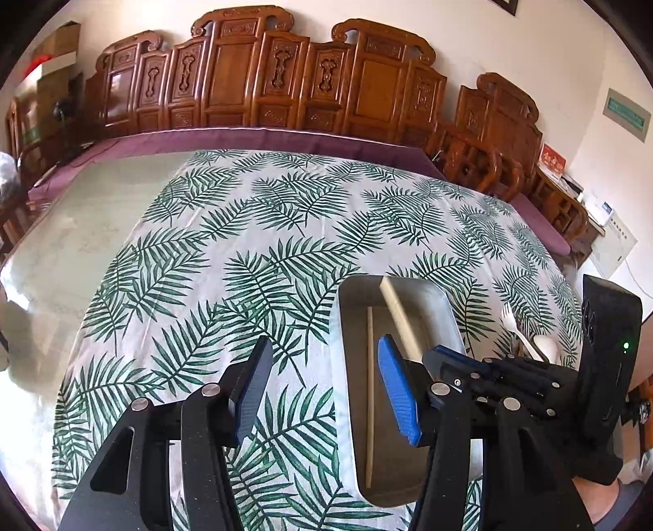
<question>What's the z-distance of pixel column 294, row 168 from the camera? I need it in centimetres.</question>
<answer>It's 50.6 cm away.</answer>
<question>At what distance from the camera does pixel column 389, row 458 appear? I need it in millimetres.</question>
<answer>Maybe 172 mm.</answer>
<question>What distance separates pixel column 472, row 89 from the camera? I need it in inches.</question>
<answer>The camera is 37.4 in from pixel column 472, row 89.</answer>
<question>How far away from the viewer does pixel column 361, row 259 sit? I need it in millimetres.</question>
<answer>Depth: 344 mm.</answer>
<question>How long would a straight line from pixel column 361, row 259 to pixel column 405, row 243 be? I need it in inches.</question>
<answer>I'd say 3.7 in.</answer>
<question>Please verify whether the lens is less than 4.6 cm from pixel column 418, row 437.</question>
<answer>no</answer>
